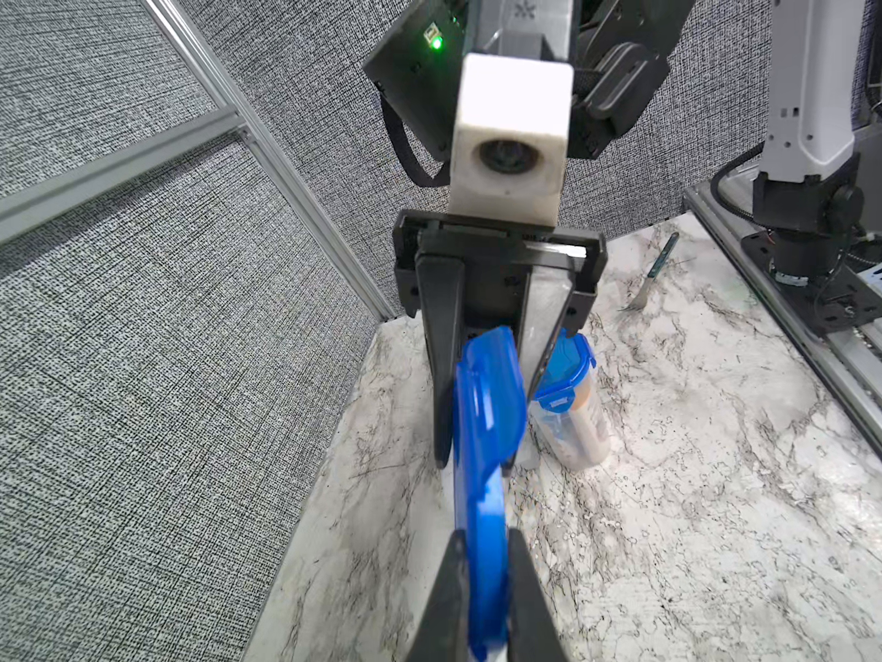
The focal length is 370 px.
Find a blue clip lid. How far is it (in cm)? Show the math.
Location: (573, 359)
Opposite edges: (551, 411), (583, 335)
Span in pixels = √((583 - 551)² + (411 - 335)²) = 82 px
True span ≈ 7.7 cm
Distance = focal length · true span / span in pixels = 370 · 7.7 / 82 = 34.7 cm
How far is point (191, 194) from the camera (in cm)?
58.7
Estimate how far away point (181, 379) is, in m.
0.513
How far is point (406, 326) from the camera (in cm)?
80.7
